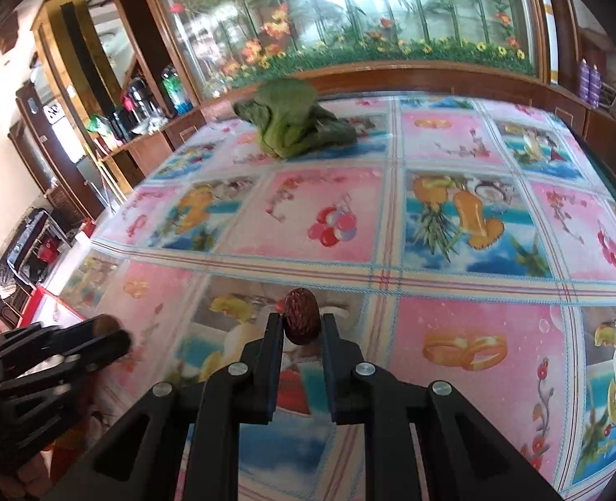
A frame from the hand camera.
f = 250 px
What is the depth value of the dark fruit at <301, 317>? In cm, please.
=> 11.3 centimeters
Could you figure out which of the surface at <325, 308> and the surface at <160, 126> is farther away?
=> the surface at <160, 126>
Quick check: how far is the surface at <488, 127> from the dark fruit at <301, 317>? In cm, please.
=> 34.9 centimeters
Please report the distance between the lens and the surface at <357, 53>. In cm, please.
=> 83.2 centimeters
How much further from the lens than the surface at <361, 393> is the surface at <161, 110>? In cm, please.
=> 107.9 centimeters
